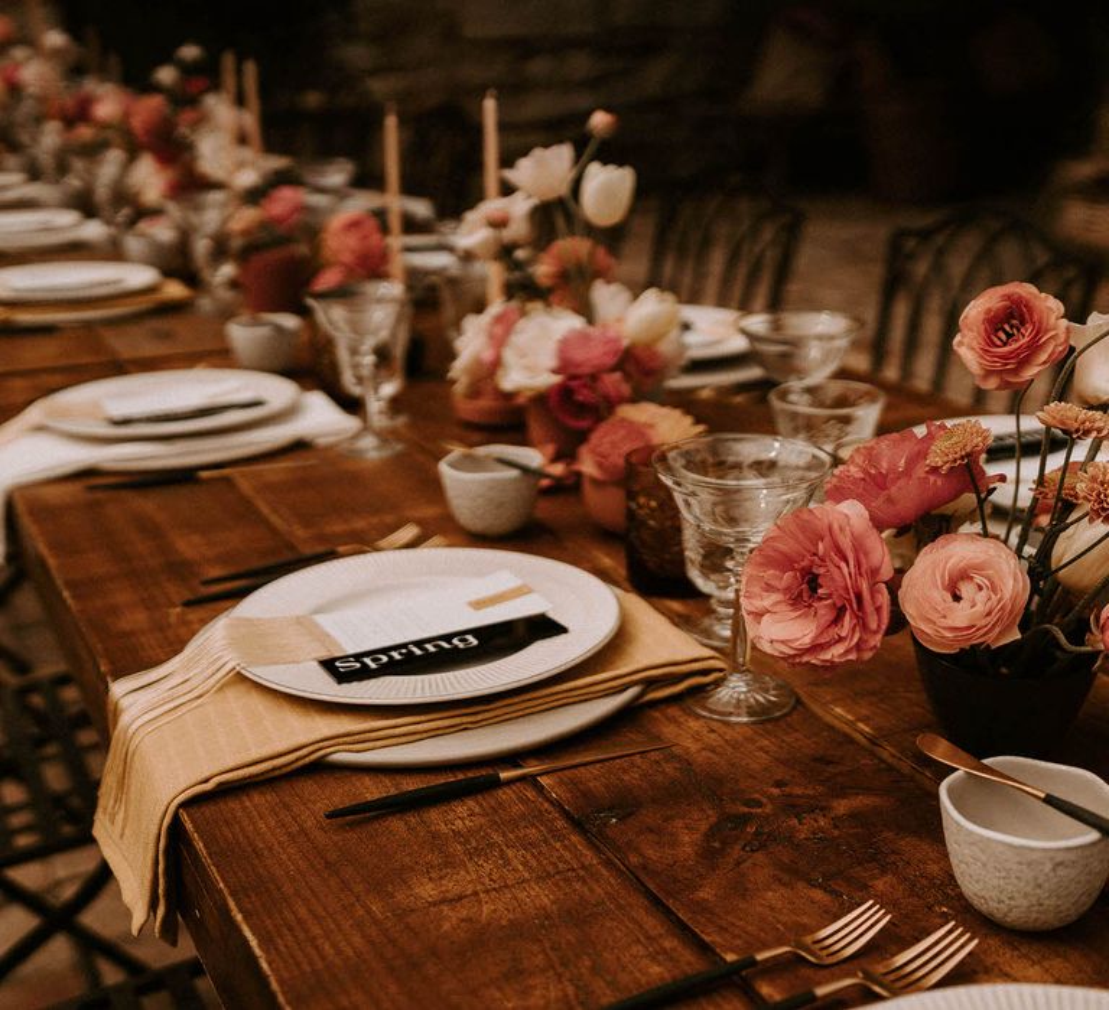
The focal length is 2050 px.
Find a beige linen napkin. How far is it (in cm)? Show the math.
Position in the image: (292, 732)
Endpoints: (101, 784), (708, 650)
Apparent size = sqrt((708 - 101)**2 + (784 - 650)**2) = 622 px
Real size ~ 35.6 cm
Depth = focal length * real size / apparent size = 2050 * 35.6 / 622 = 117.3 cm
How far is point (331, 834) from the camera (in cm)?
108.9
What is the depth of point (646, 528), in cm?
136.6
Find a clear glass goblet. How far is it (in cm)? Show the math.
Position in the image: (738, 524)
Endpoints: (738, 435), (744, 720)
Apparent size = sqrt((744 - 738)**2 + (720 - 435)**2) = 285 px
Real size ~ 17.0 cm
Depth = focal length * real size / apparent size = 2050 * 17.0 / 285 = 122.3 cm
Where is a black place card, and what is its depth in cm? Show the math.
Position in the image: (444, 651)
Endpoints: (328, 671), (565, 628)
Apparent size = sqrt((565 - 328)**2 + (671 - 628)**2) = 241 px
Real size ~ 14.4 cm
Depth = focal length * real size / apparent size = 2050 * 14.4 / 241 = 122.5 cm
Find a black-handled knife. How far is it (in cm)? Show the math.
Position in the image: (471, 784)
Endpoints: (324, 815), (670, 743)
Apparent size = sqrt((670 - 324)**2 + (815 - 743)**2) = 353 px
Real size ~ 19.2 cm
Depth = focal length * real size / apparent size = 2050 * 19.2 / 353 = 111.5 cm
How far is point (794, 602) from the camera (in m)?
1.069
